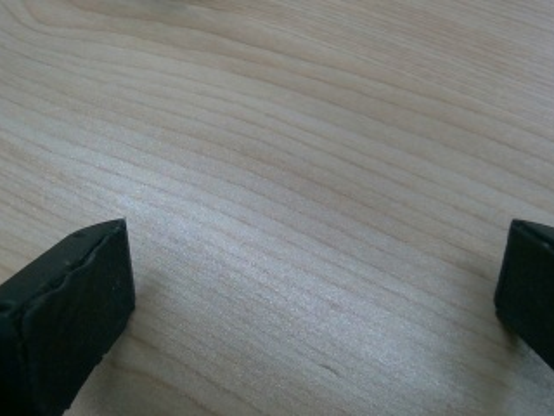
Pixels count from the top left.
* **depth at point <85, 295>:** 6.7 cm
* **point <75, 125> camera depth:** 12.3 cm
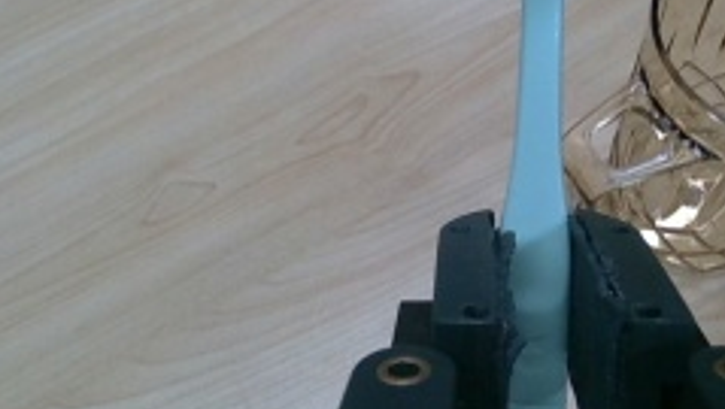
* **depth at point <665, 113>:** 16.7 cm
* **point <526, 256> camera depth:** 9.2 cm
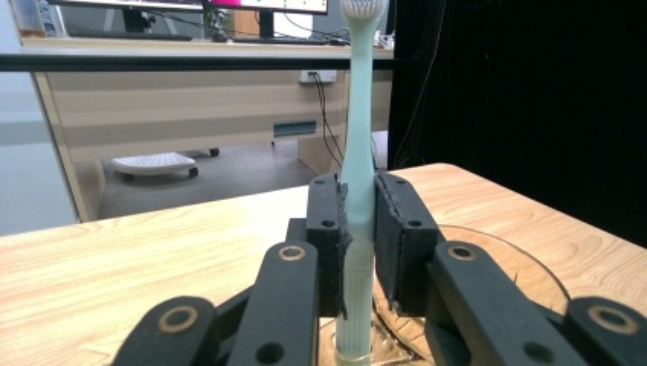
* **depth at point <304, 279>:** 6.4 cm
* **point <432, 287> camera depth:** 7.7 cm
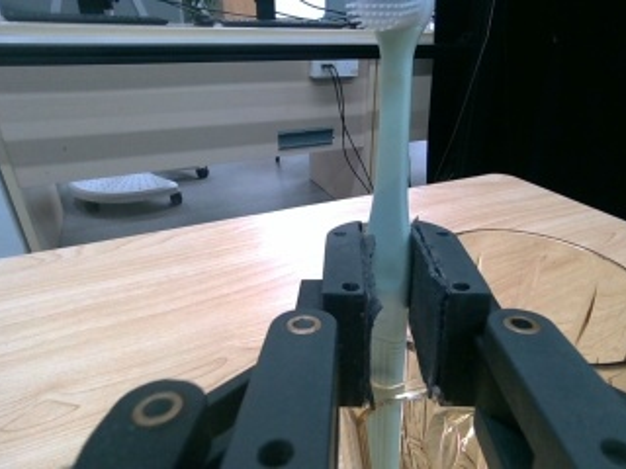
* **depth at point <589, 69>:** 114.2 cm
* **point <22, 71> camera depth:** 118.1 cm
